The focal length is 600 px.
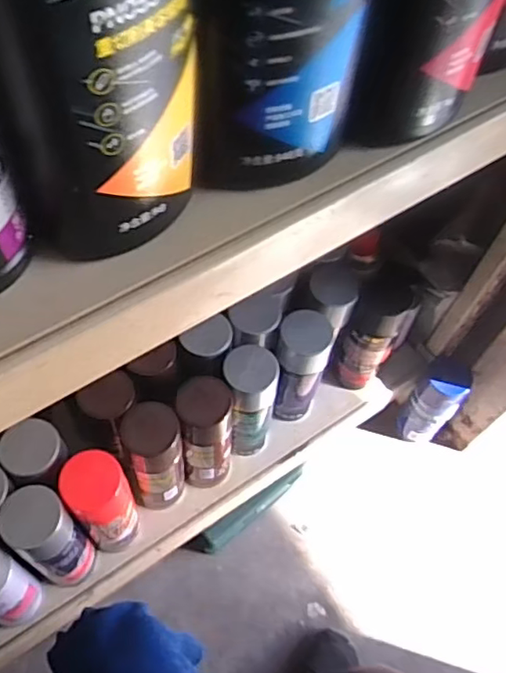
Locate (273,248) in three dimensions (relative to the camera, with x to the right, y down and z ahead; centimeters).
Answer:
(1.2, -5.0, 34.5)

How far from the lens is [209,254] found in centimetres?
32.4

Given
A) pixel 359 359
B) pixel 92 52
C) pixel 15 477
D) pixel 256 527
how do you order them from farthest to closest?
1. pixel 256 527
2. pixel 359 359
3. pixel 15 477
4. pixel 92 52

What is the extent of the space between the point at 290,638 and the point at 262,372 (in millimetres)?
431

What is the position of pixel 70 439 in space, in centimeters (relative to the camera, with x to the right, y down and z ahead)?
(-24.8, 13.9, 80.1)

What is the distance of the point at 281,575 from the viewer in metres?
0.903

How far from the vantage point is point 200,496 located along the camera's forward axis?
0.789 meters

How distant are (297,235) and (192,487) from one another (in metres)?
0.516

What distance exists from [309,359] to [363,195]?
0.366 m

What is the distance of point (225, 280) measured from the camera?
338 mm

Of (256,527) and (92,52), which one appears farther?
(256,527)

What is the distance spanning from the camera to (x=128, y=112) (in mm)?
250

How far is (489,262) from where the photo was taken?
70.7cm

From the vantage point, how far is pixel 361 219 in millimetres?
381

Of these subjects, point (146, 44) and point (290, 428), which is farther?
point (290, 428)

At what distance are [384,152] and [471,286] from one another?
43.8cm

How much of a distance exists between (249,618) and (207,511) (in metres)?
0.225

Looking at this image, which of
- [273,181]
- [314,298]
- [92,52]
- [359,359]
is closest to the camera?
[92,52]

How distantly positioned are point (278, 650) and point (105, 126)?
2.701ft

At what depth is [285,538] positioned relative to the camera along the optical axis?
0.903 meters

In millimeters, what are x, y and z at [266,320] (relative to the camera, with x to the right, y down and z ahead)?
(17, -21, 768)

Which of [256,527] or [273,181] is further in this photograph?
[256,527]

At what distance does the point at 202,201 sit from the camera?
0.337 m
